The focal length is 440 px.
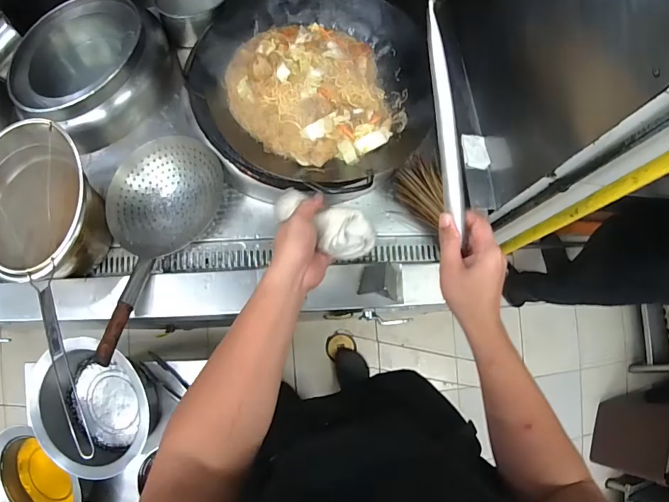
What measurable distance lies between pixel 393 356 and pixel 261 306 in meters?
1.089

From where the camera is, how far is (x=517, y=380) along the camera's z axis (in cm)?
43.7

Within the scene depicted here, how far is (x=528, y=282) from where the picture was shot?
1.522m

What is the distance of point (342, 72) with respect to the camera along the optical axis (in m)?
0.774

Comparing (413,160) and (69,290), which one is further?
(413,160)

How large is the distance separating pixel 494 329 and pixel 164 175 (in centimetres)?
65.3

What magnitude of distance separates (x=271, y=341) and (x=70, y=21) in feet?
2.652

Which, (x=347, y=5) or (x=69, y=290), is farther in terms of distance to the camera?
(x=347, y=5)

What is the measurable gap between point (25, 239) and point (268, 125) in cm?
46.0

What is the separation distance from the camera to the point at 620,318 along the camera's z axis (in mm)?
1594

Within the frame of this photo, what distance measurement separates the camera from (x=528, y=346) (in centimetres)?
149.1

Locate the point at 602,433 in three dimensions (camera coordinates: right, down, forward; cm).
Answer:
(112.3, 74.3, 145.3)

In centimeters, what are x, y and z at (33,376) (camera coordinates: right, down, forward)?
(-66.3, 25.8, 75.8)

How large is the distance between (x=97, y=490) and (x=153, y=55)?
1.010m

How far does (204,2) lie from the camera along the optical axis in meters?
0.818

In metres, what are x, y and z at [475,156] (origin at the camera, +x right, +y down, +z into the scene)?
(0.286, -0.197, 0.847)

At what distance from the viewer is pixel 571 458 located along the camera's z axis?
1.278 feet

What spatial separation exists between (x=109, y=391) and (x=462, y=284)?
84.8 centimetres

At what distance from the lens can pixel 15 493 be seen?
0.697 meters

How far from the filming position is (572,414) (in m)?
1.521
